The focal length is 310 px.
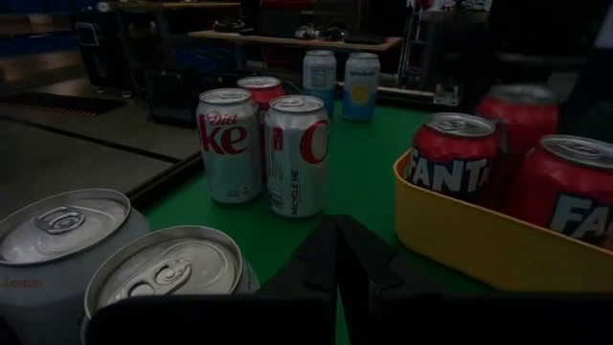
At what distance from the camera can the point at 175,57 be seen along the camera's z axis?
3.391m

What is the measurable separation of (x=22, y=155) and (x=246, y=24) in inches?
90.65

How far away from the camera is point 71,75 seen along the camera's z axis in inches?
183.43

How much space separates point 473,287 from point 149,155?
264.7 cm

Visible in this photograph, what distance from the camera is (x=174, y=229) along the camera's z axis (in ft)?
0.449

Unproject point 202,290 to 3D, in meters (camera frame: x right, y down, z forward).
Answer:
(-0.038, 0.041, 0.111)

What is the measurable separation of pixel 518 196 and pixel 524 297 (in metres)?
0.240

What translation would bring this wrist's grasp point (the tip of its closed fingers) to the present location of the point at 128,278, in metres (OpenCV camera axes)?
(-0.078, 0.019, 0.006)

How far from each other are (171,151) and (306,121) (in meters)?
2.578

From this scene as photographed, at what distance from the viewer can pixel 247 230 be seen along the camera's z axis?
1.074 ft

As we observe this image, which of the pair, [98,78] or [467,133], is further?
[98,78]

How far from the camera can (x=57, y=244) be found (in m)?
0.131

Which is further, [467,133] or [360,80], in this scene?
[360,80]

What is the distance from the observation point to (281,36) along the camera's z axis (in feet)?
9.547

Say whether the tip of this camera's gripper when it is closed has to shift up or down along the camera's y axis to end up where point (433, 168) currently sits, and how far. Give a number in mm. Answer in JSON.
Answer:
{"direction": "up", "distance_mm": 25}

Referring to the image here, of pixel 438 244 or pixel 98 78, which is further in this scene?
pixel 98 78

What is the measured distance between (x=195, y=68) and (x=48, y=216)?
320.2 cm

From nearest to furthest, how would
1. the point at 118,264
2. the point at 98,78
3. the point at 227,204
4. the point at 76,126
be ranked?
the point at 118,264 < the point at 227,204 < the point at 76,126 < the point at 98,78

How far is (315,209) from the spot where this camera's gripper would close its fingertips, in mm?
234

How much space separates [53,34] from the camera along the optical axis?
14.494 ft

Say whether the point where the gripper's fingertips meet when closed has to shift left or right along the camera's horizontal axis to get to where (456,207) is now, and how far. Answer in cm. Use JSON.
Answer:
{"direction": "right", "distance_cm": 10.2}

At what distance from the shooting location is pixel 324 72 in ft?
1.962

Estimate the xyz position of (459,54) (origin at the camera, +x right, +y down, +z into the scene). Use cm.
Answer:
(15.5, -12.6, 31.8)

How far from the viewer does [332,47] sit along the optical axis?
8.319 ft

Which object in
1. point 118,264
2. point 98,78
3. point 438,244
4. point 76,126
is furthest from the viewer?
point 98,78

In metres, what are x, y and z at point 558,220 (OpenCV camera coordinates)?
(0.170, 0.030, 0.209)

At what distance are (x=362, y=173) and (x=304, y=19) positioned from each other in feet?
9.837
